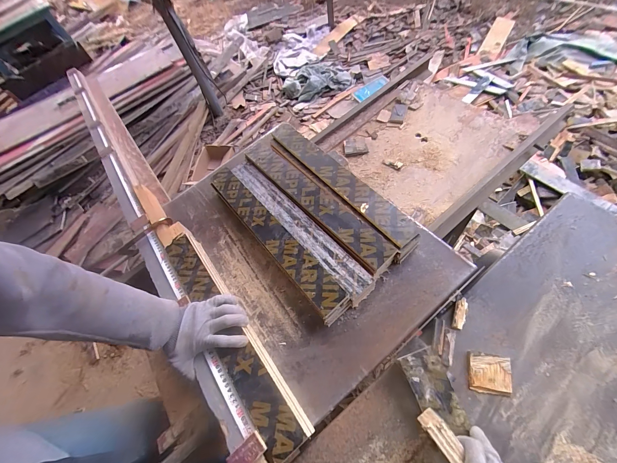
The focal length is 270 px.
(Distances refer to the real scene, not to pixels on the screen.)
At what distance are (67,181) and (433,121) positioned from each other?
2333 mm

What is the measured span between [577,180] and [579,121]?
309 mm

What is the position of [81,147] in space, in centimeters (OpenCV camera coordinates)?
(-148.8, -55.3, 173.9)

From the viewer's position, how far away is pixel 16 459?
0.331 metres

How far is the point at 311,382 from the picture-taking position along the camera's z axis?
0.516 meters

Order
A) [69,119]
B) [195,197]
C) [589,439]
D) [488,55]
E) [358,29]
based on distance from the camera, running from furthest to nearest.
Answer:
[358,29] → [488,55] → [69,119] → [195,197] → [589,439]

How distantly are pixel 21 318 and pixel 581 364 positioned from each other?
811 millimetres

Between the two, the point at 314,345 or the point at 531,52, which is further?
the point at 531,52

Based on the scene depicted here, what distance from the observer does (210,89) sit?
1772mm

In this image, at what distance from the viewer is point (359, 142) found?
0.877 metres

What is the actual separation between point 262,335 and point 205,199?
1.434ft

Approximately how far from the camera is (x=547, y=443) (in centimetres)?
41.4

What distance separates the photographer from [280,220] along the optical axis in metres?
0.648

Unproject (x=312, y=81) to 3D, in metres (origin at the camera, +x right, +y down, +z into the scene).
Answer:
(0.028, -1.088, 1.928)

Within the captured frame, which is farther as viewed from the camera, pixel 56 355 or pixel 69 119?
pixel 69 119

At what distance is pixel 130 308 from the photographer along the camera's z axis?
434 mm

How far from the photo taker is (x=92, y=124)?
989mm

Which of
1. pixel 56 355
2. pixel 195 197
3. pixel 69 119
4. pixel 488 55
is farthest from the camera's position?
pixel 488 55

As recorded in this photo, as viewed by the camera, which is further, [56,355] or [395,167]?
[56,355]

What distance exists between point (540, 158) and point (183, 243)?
54.95 inches

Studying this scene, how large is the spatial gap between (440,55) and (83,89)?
2.292m

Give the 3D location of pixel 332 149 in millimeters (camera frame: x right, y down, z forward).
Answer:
(80, -271, 883)

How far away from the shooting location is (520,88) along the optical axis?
1600 mm
